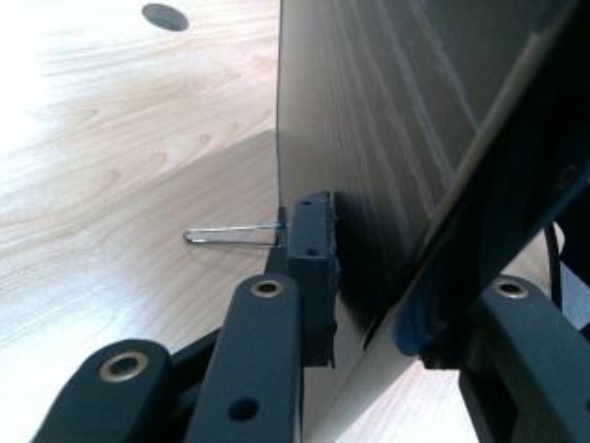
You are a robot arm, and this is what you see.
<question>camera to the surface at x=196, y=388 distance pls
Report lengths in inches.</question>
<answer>Roughly 2.7 inches.</answer>
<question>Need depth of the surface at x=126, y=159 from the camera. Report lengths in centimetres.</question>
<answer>Roughly 32.0 centimetres.</answer>
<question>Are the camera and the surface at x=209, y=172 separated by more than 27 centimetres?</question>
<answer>Yes.</answer>
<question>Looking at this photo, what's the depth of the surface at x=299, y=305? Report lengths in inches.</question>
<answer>Roughly 2.9 inches.</answer>
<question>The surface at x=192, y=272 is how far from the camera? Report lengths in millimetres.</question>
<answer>Roughly 286 millimetres.</answer>
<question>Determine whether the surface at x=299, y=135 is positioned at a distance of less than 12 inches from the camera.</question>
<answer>Yes.</answer>
